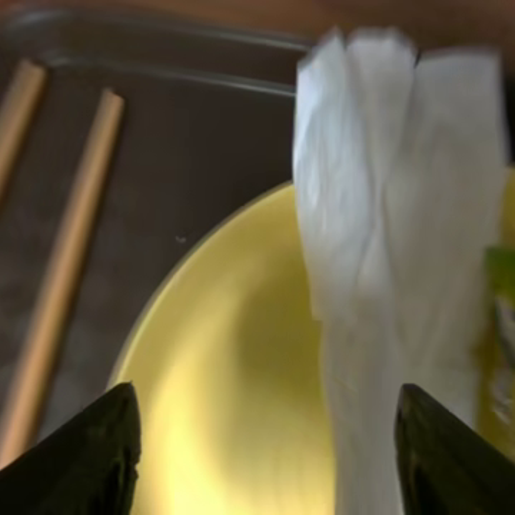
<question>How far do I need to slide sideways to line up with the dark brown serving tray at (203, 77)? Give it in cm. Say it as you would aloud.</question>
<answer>Left: two centimetres</answer>
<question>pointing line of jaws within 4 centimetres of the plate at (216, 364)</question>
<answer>Yes</answer>
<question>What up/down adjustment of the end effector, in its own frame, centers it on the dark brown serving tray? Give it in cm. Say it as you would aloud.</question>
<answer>Up: six centimetres</answer>
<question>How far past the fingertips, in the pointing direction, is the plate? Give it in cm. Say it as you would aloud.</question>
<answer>Five centimetres</answer>
